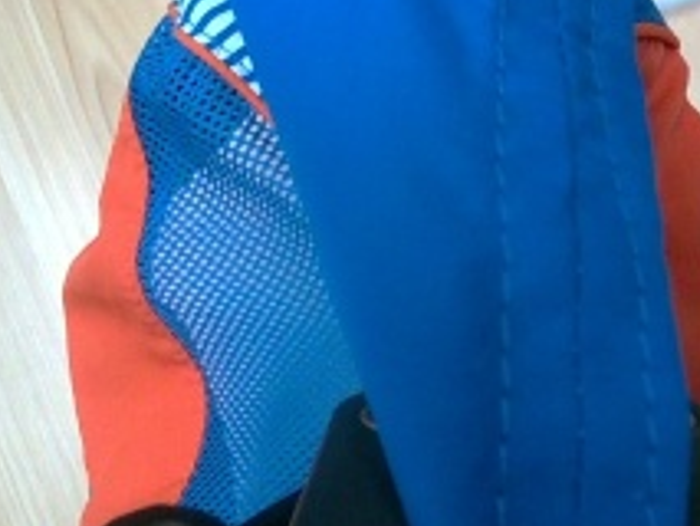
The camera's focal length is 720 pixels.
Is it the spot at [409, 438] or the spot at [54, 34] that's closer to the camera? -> The spot at [409, 438]
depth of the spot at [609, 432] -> 6.3cm
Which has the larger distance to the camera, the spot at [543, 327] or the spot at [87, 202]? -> The spot at [87, 202]
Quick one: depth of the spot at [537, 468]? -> 6.3cm
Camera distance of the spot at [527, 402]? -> 6.4cm
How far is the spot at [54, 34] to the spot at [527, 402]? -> 26.5cm
